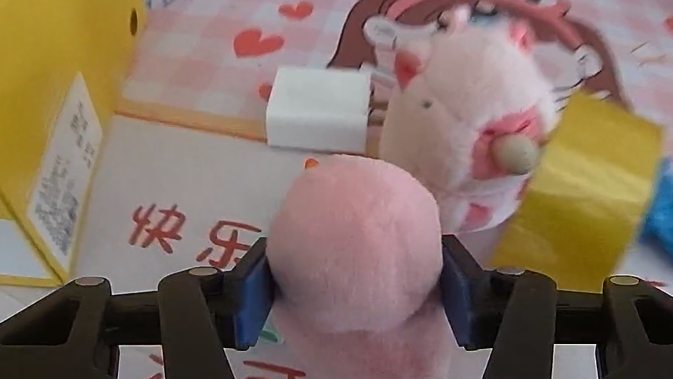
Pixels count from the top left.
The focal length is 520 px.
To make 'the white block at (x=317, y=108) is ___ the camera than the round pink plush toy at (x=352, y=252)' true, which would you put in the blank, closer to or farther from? Farther from.
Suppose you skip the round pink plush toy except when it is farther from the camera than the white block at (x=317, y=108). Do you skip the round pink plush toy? Yes.
